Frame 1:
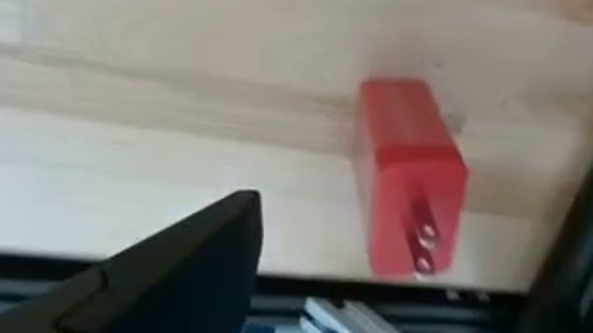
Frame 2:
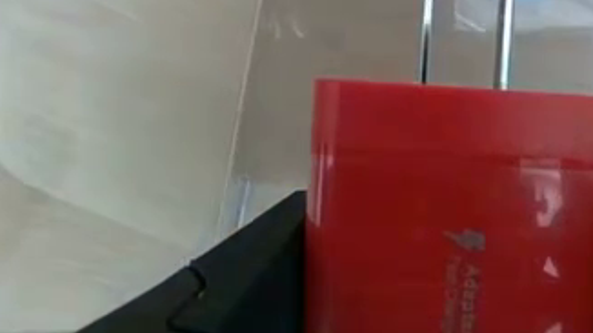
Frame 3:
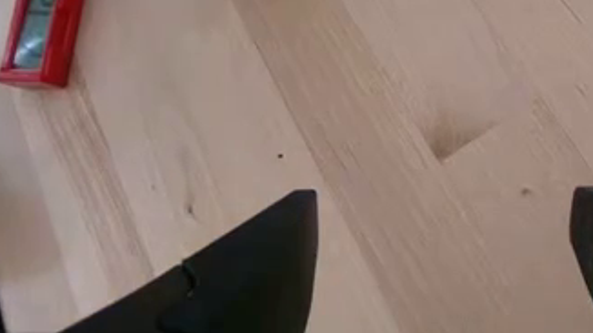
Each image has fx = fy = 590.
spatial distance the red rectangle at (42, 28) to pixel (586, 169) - 28.6 cm
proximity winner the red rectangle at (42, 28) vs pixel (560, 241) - pixel (560, 241)
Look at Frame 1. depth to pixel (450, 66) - 21.2 cm
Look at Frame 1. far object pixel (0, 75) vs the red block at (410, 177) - pixel (0, 75)
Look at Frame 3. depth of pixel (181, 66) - 30.4 cm
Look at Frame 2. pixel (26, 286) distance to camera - 15.8 cm
